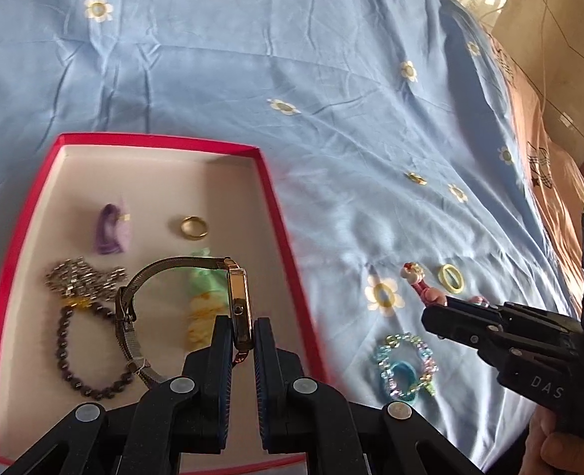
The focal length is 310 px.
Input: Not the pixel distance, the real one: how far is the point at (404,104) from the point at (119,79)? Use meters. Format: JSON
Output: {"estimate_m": 0.533}
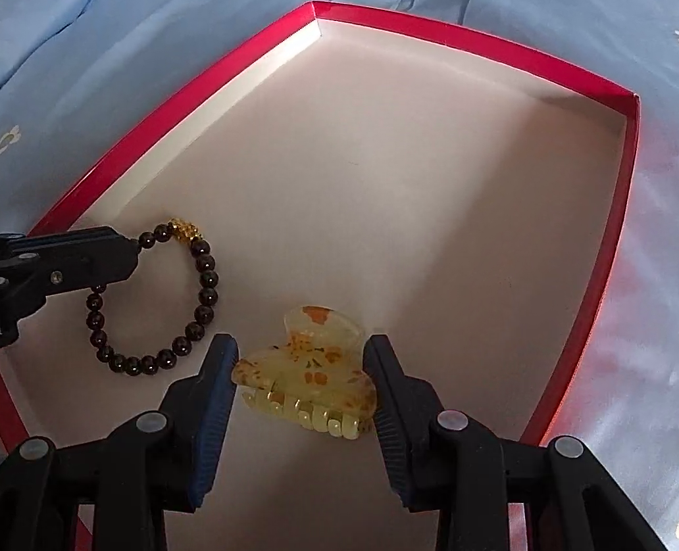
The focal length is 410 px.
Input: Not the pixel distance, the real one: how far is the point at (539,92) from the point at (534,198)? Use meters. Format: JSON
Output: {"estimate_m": 0.074}
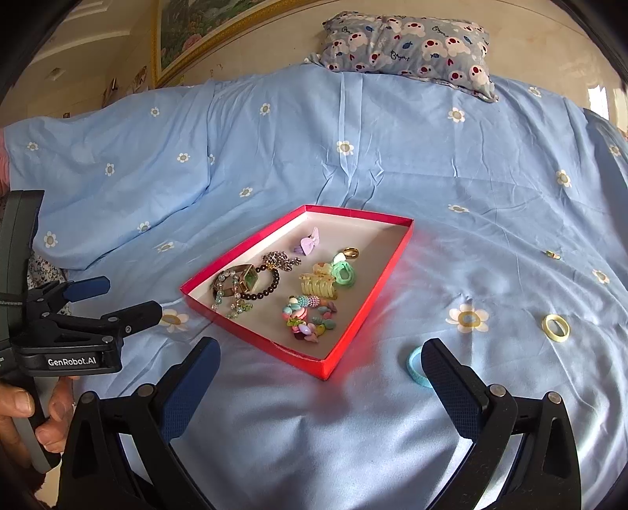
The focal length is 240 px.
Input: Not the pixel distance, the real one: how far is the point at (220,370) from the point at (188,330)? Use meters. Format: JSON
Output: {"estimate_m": 0.081}
